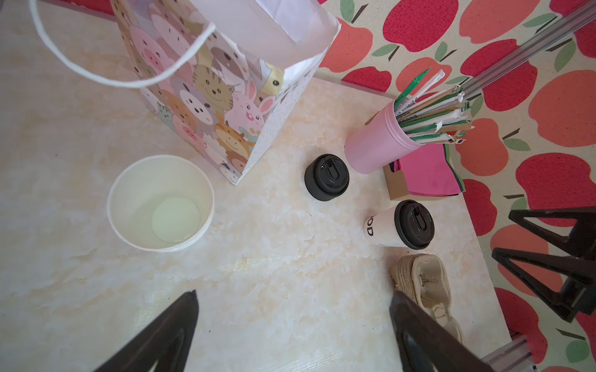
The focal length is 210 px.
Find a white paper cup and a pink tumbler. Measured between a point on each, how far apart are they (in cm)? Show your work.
White paper cup: pixel (160, 198), depth ≈ 27.3 cm
Pink tumbler: pixel (379, 143), depth ≈ 44.0 cm
Gap in the image plane ≈ 36.9 cm
Depth gap = 44.0 − 27.3 = 16.7 cm
Total distance = √(gap in the image plane² + depth gap²) = √(36.9² + 16.7²) = 40.5 cm
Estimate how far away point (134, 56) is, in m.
0.27
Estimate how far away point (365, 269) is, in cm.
45.3
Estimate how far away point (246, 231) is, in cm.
37.6
